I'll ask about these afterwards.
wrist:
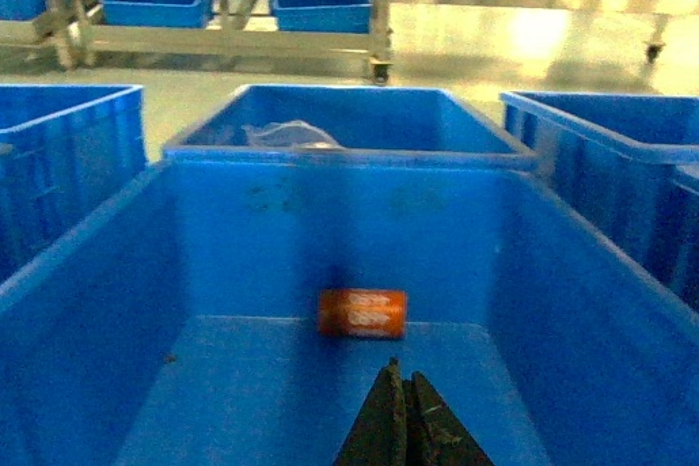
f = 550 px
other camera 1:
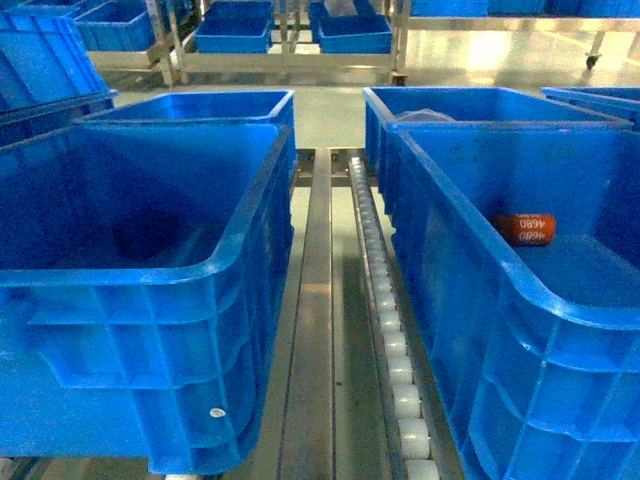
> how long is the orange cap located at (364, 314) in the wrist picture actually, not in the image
about 78 millimetres
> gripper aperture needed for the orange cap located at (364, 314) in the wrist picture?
about 43 millimetres
